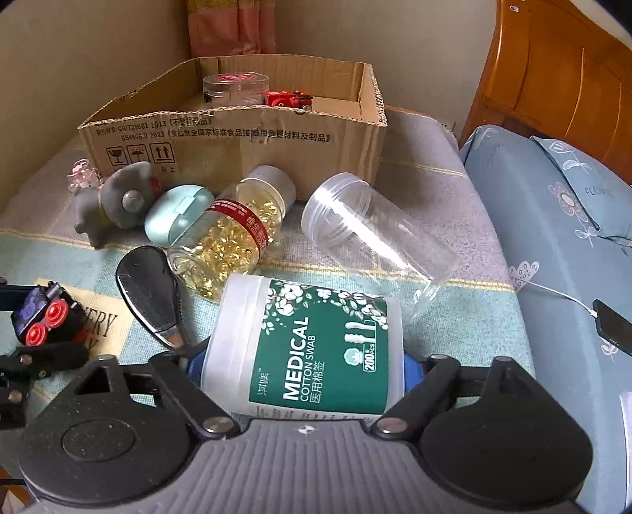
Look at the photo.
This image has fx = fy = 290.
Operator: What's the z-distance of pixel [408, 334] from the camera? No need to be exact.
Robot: about 17 centimeters
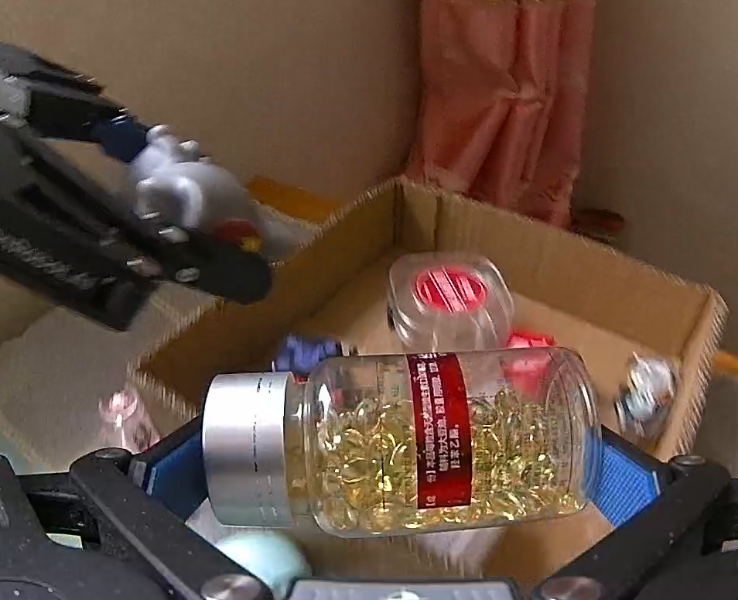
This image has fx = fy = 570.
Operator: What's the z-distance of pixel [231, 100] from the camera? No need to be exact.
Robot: about 57 centimeters
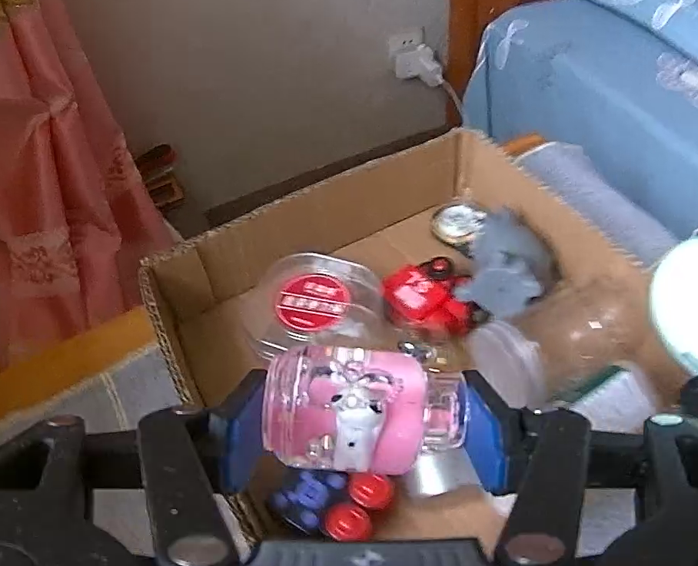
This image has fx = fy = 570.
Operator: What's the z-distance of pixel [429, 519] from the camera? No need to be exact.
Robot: about 27 centimeters
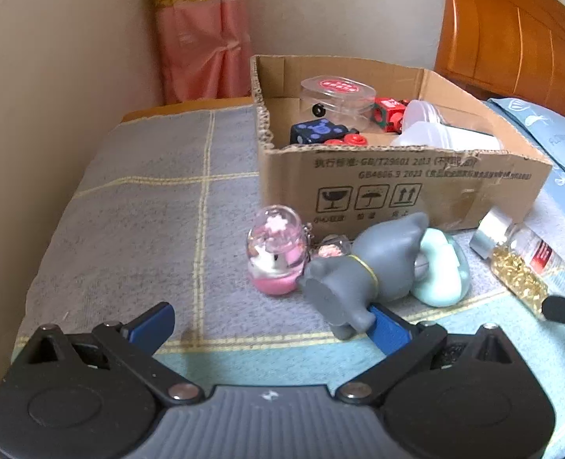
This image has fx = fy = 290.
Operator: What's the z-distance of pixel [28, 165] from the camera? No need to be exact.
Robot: about 21 centimeters
